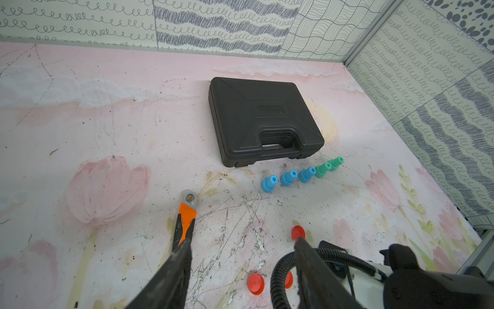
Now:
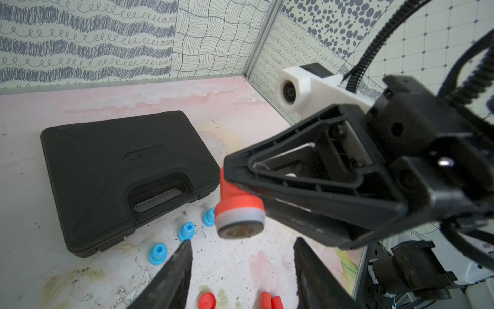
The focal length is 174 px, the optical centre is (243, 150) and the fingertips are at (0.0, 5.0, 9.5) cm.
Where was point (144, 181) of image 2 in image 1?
[269, 128]
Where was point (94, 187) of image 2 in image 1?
[242, 122]
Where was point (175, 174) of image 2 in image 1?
[288, 131]
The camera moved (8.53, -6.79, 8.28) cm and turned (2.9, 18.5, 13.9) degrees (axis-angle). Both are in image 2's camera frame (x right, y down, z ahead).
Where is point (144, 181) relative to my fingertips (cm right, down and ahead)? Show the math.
Match in image 1: (269, 128)
Lens distortion: small
With the camera's turn undone = (269, 128) rotated by (-2.9, -18.5, -13.9) degrees = (208, 138)
Parallax in x = 208 - 144 = 64 px
Pixels from centre = 208 - 243 = -35 px
Depth = (focal length * move right - pixels from centre * move ahead) / parallax = (174 * 8.53 - (-35) * 8.28) / 64 = (1484.22 - (-289.8)) / 64 = 1774.02 / 64 = 27.7 cm
Right of the camera: about -15.9 cm
Down from the camera: about 4.6 cm
Offset = (right, down, depth) - fingertips = (-15.9, 4.6, 27.7) - (0.0, 5.0, 9.5) = (-15.9, -0.4, 18.2) cm
Is that point where the fingertips would close? no
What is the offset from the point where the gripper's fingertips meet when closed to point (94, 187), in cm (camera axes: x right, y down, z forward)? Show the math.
Match in image 1: (242, 122)
Lens distortion: small
With the camera's turn undone = (242, 122) rotated by (-2.9, -18.5, -13.9) degrees = (178, 138)
Parallax in x = 178 - 94 = 84 px
Pixels from centre = 178 - 243 = -65 px
Depth = (focal length * move right - pixels from centre * move ahead) / parallax = (174 * 8.53 - (-65) * 8.28) / 84 = (1484.22 - (-538.2)) / 84 = 2022.42 / 84 = 24.1 cm
Right of the camera: about -20.7 cm
Down from the camera: about 4.9 cm
Offset = (right, down, depth) - fingertips = (-20.7, 4.9, 24.1) - (0.0, 5.0, 9.5) = (-20.7, -0.1, 14.6) cm
Is that point where the fingertips would close? no
